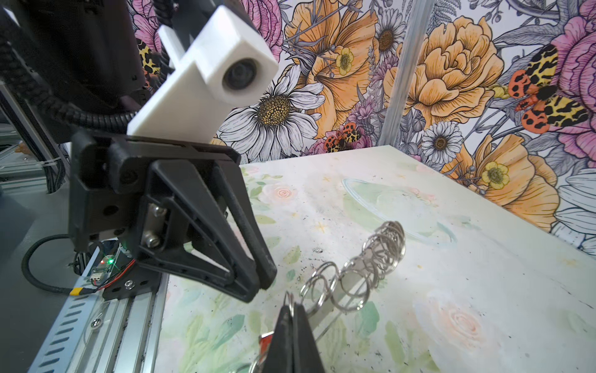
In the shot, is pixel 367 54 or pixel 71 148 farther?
pixel 367 54

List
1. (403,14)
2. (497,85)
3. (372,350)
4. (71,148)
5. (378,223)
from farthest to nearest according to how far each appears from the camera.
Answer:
(403,14) → (497,85) → (378,223) → (372,350) → (71,148)

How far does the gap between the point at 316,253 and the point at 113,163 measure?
0.317m

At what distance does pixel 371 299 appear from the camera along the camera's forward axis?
303mm

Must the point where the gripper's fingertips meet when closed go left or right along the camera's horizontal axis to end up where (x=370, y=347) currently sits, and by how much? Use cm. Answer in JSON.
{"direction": "right", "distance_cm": 9.7}

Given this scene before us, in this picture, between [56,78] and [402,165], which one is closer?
[56,78]

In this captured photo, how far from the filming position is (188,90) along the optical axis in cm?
11.0

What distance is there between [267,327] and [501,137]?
25.55 inches

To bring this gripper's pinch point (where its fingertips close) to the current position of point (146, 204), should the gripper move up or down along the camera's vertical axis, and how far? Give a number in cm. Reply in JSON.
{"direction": "up", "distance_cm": 4.7}

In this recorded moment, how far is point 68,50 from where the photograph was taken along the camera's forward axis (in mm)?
122

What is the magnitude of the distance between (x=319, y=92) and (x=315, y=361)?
0.696 metres

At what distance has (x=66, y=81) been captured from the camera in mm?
129

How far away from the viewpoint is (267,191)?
1.707 ft

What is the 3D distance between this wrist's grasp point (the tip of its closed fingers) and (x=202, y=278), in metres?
0.054

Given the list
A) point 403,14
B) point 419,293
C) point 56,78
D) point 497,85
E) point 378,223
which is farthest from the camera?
point 403,14

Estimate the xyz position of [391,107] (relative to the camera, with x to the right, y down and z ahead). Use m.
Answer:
(0.362, -0.305, 0.760)

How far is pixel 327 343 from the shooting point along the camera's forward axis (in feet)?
0.845

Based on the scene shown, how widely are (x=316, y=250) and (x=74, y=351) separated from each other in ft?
1.109

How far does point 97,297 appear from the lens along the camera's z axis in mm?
300

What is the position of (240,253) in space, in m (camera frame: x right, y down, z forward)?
(-0.026, 0.027, 0.108)

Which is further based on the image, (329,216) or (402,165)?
(402,165)

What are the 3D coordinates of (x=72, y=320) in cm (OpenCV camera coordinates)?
(-29.2, 15.2, 27.7)

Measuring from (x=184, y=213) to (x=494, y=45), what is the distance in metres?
0.731

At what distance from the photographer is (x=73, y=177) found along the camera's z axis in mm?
104

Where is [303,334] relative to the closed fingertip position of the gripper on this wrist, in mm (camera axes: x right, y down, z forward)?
(5, -7, -23)

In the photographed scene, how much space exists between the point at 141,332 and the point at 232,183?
0.857 feet

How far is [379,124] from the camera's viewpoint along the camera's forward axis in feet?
2.595
